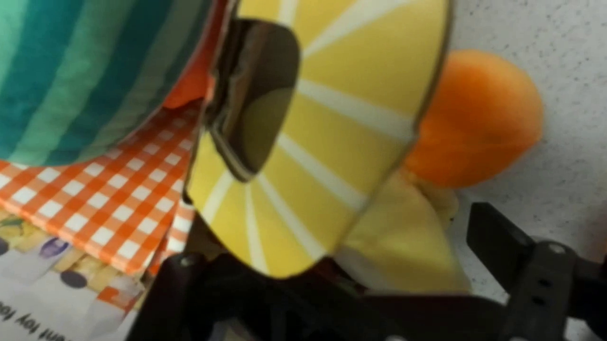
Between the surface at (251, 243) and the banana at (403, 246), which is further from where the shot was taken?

banana at (403, 246)

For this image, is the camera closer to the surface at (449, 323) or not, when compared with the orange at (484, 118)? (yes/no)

yes

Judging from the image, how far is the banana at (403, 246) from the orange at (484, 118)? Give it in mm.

56

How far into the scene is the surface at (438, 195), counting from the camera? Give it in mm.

150

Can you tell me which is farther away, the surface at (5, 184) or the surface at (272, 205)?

surface at (5, 184)

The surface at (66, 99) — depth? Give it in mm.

80

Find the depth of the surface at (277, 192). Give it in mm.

73

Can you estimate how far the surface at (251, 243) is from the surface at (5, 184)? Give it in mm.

109

